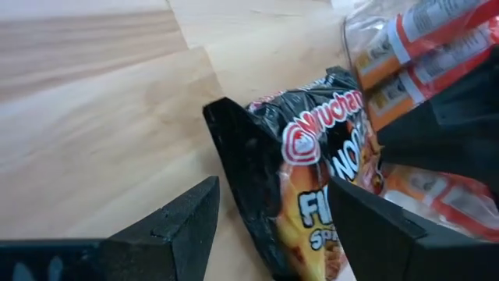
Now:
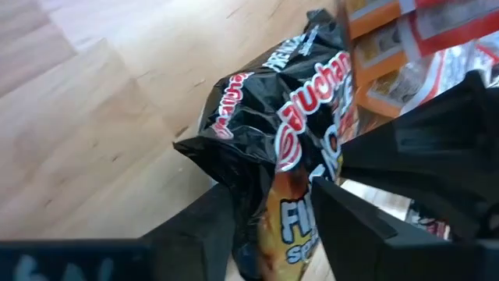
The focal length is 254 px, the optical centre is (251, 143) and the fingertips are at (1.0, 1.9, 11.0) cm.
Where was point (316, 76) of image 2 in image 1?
[333, 101]
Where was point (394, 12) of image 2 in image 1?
[394, 64]
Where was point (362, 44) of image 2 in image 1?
[374, 97]
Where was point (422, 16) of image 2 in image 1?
[417, 66]
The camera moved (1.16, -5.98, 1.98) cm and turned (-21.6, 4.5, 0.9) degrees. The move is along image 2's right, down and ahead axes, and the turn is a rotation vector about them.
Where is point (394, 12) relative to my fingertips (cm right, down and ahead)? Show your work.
Match in image 1: (394, 64)
Lens distortion: small
With the camera's turn undone = (394, 64) rotated by (21.6, -4.5, -0.9) degrees = (394, -57)
Shift in y = -57 - 12 = -69 px
Pixels from centre = -57 - 143 = -200 px
Depth = (focal length * move down - pixels from centre * move ahead) / shift = (254 * (-5.98) - (-200) * 1.98) / (-69) = (-1518.92 - (-396)) / (-69) = -1122.92 / (-69) = 16.3 cm
Right of the camera: about 9.4 cm
Down from the camera: about -8.6 cm
From the fingertips = (right, down, depth) - fingertips = (9.4, -8.6, 16.3) - (1.0, 1.9, 11.0) = (8.4, -10.5, 5.3) cm
Would the fingertips close on that exact spot? no
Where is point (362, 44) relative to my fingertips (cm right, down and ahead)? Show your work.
Match in image 1: (374, 97)
Lens distortion: small
With the camera's turn undone = (374, 97) rotated by (21.6, -4.5, -0.9) degrees = (365, -13)
Shift in y = -13 - 44 = -57 px
Pixels from centre = -13 - 143 = -156 px
Depth = (focal length * move down - pixels from centre * move ahead) / shift = (254 * (-5.98) - (-156) * 1.98) / (-57) = (-1518.92 - (-308.88)) / (-57) = -1210.04 / (-57) = 21.2 cm
Right of the camera: about 9.4 cm
Down from the camera: about -8.4 cm
From the fingertips = (right, down, depth) - fingertips = (9.4, -8.4, 21.2) - (1.0, 1.9, 11.0) = (8.4, -10.3, 10.2) cm
Would the fingertips close on that exact spot? no
